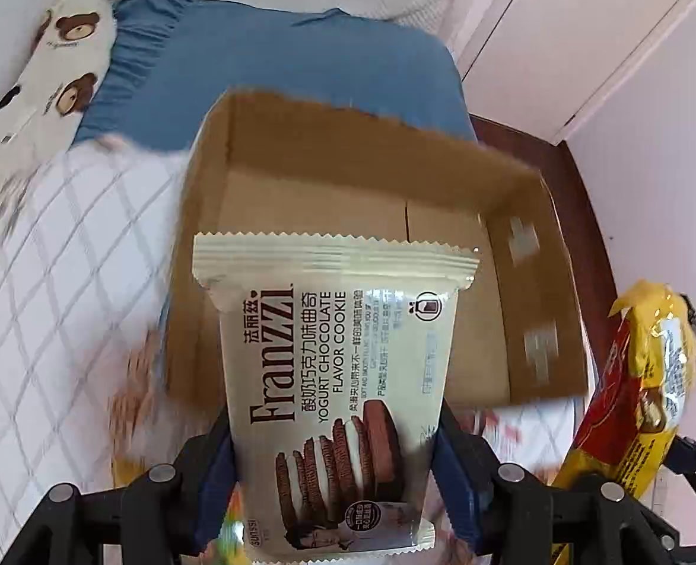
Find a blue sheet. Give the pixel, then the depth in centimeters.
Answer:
(284, 64), 91.9 centimeters

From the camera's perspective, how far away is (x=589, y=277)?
5.176 feet

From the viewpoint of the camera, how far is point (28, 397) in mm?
224

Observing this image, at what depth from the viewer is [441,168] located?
342mm

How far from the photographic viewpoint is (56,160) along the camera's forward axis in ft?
0.988

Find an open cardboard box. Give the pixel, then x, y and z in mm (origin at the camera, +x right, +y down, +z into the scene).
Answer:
(373,182), at (27, -103, 359)

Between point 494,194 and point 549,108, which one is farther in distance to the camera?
point 549,108

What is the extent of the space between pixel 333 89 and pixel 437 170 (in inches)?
29.22

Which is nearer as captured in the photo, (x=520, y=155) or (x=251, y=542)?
(x=251, y=542)

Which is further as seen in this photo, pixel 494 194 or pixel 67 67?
pixel 67 67

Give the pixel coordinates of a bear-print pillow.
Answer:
(35,88)

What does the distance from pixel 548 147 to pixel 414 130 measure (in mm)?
2155

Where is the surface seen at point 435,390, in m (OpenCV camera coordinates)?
(0.024, 0.030, 0.094)

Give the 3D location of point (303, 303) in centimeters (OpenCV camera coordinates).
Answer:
(-1.1, 0.5, 8.6)

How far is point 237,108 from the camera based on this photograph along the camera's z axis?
267 mm

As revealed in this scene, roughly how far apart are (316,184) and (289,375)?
11.60 inches

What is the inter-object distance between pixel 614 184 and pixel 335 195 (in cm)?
192.1

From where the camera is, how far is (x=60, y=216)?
0.921ft

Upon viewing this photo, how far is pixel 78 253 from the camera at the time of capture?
0.277 meters

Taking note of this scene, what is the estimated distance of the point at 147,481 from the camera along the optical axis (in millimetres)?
63

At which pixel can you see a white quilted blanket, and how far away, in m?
[35,319], 0.248 m
